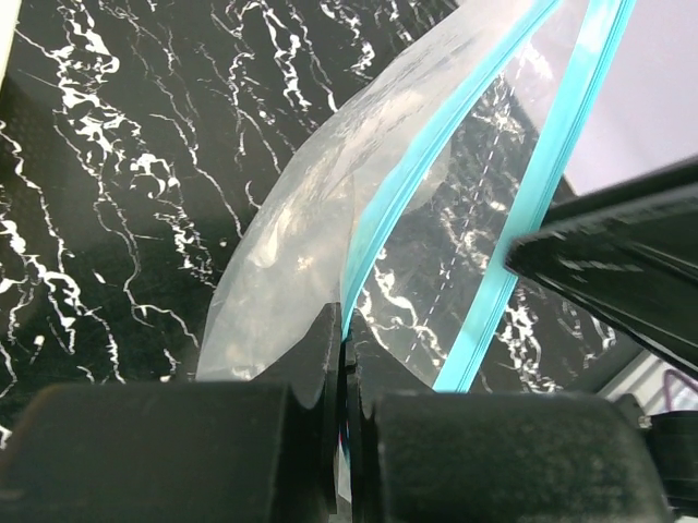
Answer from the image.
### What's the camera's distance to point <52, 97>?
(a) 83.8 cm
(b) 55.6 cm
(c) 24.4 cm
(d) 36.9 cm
(d)

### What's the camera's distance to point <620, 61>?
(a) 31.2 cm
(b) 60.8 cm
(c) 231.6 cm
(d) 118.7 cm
(b)

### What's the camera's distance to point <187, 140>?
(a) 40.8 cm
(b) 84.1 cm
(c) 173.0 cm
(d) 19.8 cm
(a)

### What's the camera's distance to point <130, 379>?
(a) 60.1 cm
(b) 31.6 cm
(b)

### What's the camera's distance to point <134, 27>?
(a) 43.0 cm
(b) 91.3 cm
(a)

